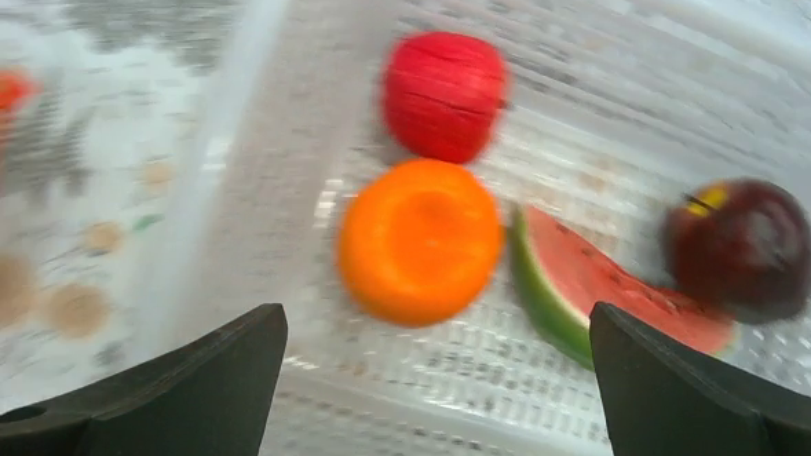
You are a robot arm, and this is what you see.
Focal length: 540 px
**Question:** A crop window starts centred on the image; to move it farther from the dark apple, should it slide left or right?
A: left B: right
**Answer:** A

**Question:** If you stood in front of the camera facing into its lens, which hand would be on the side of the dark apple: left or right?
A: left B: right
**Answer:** A

